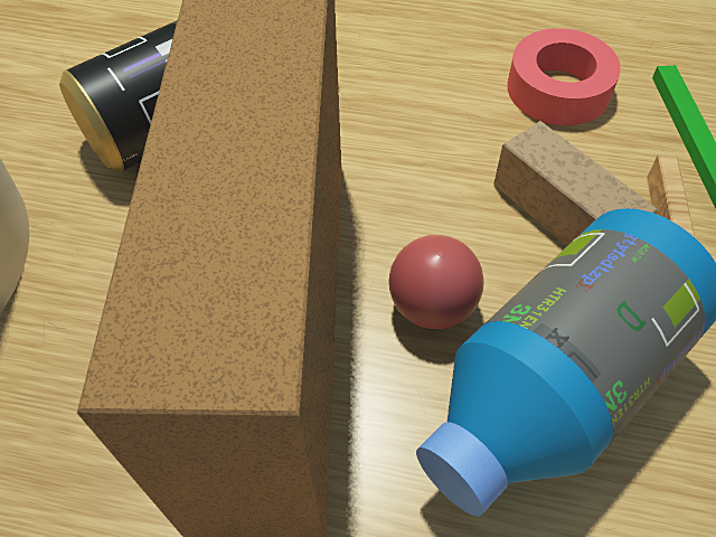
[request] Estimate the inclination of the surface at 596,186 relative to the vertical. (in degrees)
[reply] 90°
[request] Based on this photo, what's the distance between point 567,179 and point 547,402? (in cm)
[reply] 13 cm
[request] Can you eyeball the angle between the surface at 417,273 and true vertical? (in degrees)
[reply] 55°
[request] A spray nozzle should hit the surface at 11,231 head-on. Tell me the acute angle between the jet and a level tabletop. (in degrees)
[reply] 2°
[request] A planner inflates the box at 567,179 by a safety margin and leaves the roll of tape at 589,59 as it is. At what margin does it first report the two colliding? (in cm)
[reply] 3 cm
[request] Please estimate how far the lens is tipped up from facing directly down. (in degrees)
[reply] 34°
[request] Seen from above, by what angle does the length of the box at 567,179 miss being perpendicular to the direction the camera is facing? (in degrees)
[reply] 52°
